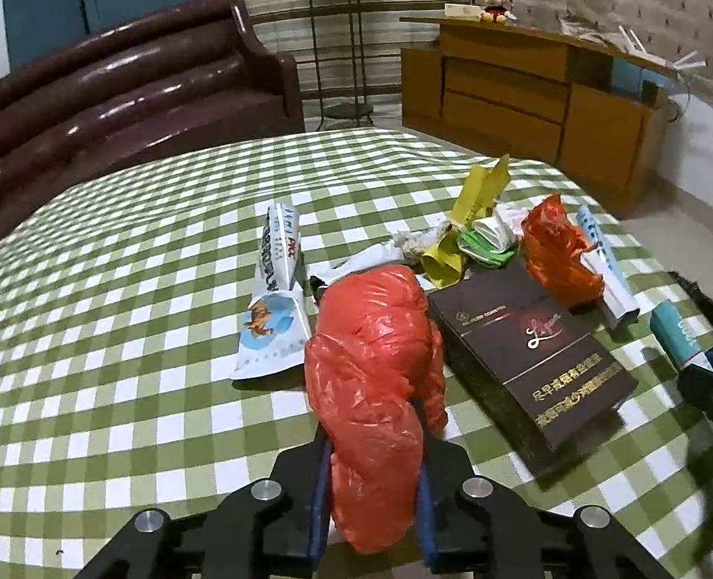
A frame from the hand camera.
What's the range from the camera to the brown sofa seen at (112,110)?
1515 millimetres
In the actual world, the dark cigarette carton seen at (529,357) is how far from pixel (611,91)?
1517 millimetres
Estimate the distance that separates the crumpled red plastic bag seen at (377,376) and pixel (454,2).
2421 millimetres
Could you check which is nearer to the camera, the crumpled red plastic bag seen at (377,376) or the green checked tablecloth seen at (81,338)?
the crumpled red plastic bag
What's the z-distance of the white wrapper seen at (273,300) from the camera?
195 millimetres
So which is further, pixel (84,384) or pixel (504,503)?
pixel (84,384)
